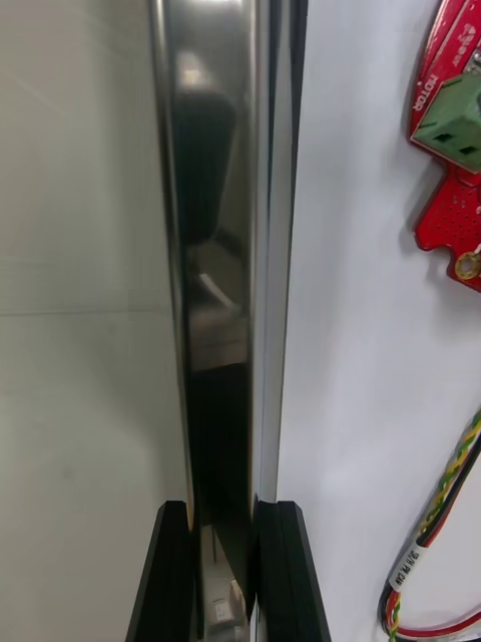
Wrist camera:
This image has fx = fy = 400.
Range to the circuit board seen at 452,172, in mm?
As far as I can tell, the circuit board seen at 452,172 is 92 millimetres from the camera.
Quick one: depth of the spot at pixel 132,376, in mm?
From the lens, the spot at pixel 132,376 is about 108 millimetres away.
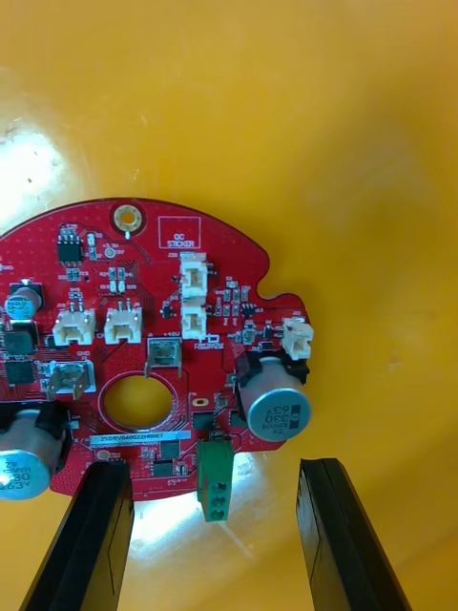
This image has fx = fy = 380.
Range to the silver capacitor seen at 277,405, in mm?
As far as I can tell, the silver capacitor seen at 277,405 is 87 millimetres from the camera.
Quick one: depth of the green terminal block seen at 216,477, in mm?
From the lens, the green terminal block seen at 216,477 is about 102 millimetres away.
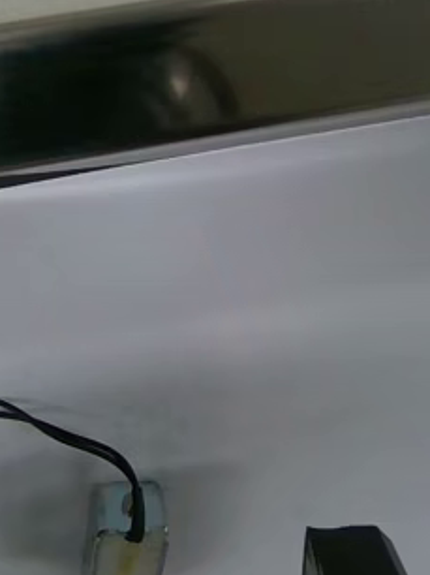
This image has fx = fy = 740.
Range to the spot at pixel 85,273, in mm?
As far as I can tell, the spot at pixel 85,273 is 100 millimetres from the camera.
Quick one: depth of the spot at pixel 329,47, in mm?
From the lens, the spot at pixel 329,47 is about 64 millimetres away.
